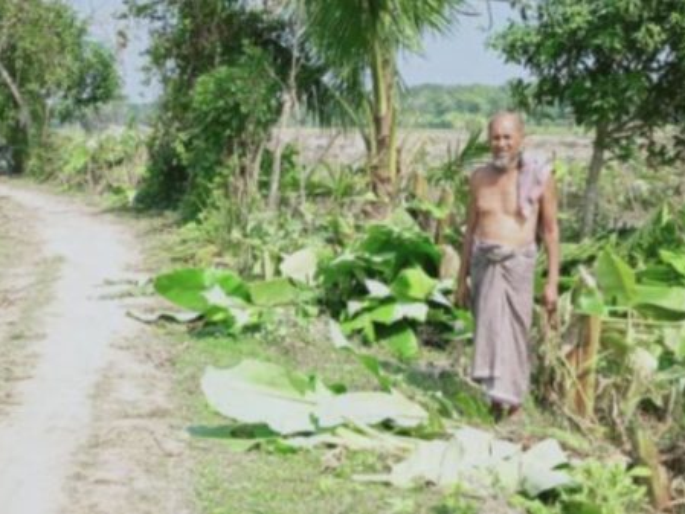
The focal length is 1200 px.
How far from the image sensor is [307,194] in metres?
10.6

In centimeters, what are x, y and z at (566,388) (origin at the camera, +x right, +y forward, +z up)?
(100, 540, -59)

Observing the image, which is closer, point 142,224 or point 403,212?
point 403,212

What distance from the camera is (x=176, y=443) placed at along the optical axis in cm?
492

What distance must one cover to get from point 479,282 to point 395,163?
177 inches

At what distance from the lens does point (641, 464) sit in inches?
170

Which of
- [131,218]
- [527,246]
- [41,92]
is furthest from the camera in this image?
[41,92]

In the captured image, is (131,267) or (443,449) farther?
(131,267)

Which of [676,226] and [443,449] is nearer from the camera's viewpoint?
[443,449]

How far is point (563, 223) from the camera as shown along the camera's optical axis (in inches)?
459

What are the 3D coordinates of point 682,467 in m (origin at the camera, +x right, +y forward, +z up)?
(1.25, 4.47, -0.78)

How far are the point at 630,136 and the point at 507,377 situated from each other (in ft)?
19.4

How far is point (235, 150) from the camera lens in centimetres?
1214

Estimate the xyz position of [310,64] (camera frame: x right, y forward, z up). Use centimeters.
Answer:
(-31, 1179, 189)

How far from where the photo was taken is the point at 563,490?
4254mm

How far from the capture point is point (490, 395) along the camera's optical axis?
534 centimetres

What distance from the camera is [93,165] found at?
62.4 feet

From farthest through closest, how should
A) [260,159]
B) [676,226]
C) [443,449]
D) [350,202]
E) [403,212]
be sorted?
[260,159] → [350,202] → [403,212] → [676,226] → [443,449]

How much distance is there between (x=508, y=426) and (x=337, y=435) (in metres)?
0.87

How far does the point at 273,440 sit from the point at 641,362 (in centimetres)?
178

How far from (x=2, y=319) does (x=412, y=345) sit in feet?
8.83

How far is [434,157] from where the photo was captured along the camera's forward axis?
41.5 ft

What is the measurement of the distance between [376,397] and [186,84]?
10112 mm
